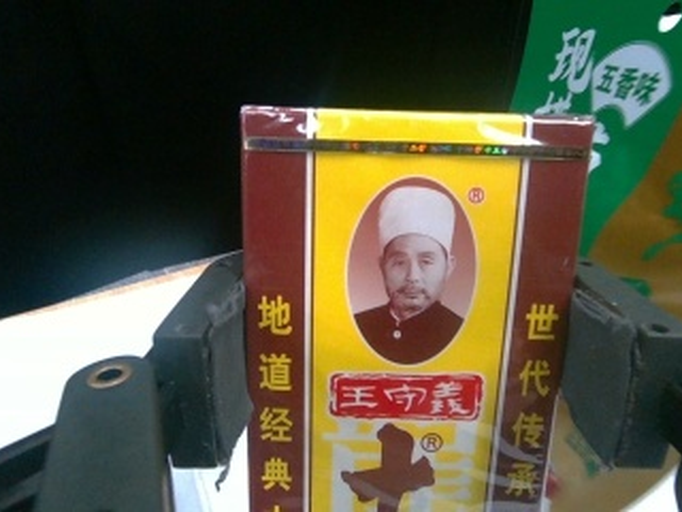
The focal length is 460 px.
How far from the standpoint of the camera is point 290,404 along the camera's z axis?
90mm

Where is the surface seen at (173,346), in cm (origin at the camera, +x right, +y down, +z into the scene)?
(-2.4, 1.3, 6.9)

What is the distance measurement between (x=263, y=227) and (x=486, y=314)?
0.044 meters

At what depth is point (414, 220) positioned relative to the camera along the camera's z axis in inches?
3.27

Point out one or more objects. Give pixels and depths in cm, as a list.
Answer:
- yellow-and-red box (414, 321): 8.7 cm

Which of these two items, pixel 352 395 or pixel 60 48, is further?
pixel 60 48

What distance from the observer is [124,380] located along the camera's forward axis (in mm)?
65

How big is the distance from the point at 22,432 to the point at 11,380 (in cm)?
4.7

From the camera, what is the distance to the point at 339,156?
8.1cm

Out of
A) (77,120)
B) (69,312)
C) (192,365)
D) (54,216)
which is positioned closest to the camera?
(192,365)

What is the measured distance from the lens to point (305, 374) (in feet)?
0.292

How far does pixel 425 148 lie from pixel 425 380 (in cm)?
4.4

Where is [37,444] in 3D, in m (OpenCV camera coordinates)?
(-0.040, 0.025, 0.063)

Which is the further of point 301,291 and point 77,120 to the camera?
point 77,120

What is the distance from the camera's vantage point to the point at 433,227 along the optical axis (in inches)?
3.28

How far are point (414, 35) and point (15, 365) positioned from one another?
2.657ft

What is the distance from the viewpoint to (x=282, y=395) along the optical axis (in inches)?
3.54

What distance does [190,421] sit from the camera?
0.235ft
